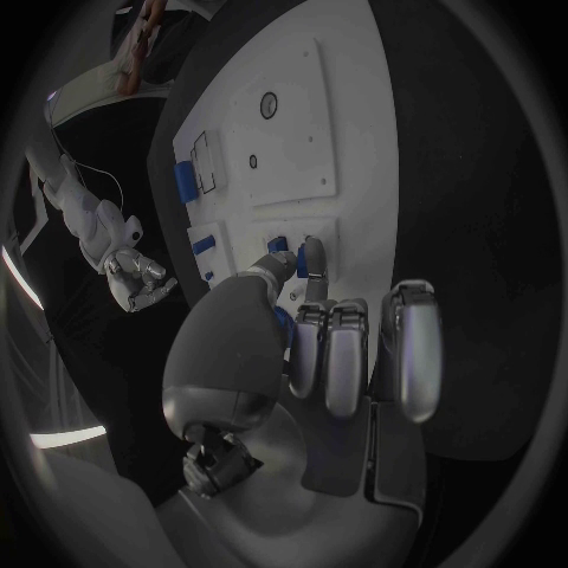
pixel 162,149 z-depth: 0.307 meters
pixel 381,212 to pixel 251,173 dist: 0.136 meters
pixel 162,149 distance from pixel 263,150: 0.412 meters
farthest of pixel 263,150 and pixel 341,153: pixel 263,150
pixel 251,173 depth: 0.160 meters
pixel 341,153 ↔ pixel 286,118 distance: 0.054 meters
